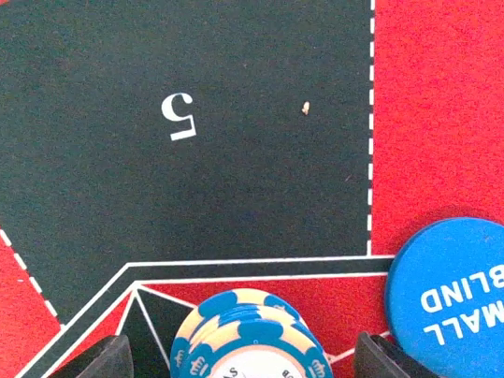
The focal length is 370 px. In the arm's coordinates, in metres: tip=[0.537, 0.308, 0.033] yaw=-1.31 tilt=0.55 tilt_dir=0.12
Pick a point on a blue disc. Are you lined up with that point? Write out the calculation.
Blue disc: pixel (461, 283)
Where the gripper would land: (242, 356)
Error right in the picture ≈ 0.063 m
Error up in the picture ≈ 0.018 m
Picture right, in the arm's axes = (cos(yaw), sin(yaw)) = (cos(-1.31), sin(-1.31)) = (0.258, -0.966)
Picture up, in the arm's axes = (-sin(yaw), cos(yaw)) = (0.966, 0.258)
Move = error right · picture right + error up · picture up = 0.063 · (0.258, -0.966) + 0.018 · (0.966, 0.258) = (0.034, -0.056) m
Target = tip + move = (0.537, 0.308) + (0.034, -0.056) = (0.571, 0.252) m
Distance to move = √(0.034² + (-0.056)²) = 0.066 m
Lined up (within 0.02 m)? 0.066 ≥ 0.02, so no
